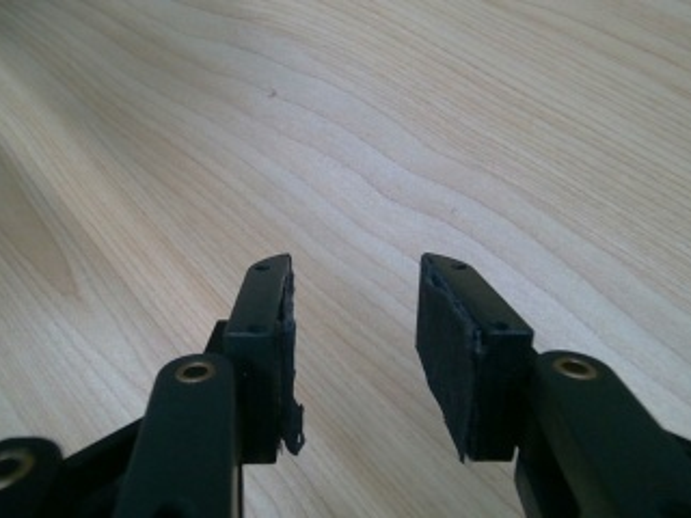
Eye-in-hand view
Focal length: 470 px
Input: What's nearer the camera in this picture, point (232, 46) or point (299, 279)?
A: point (232, 46) B: point (299, 279)
Output: B: point (299, 279)
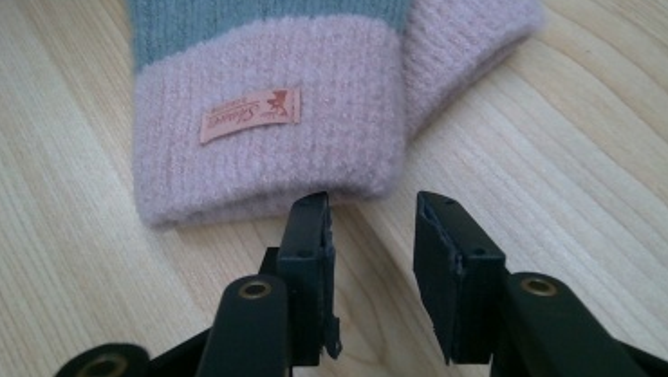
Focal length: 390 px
Input: What's nearer the camera in this picture, point (226, 130) or point (67, 13)?
A: point (67, 13) B: point (226, 130)
Output: B: point (226, 130)
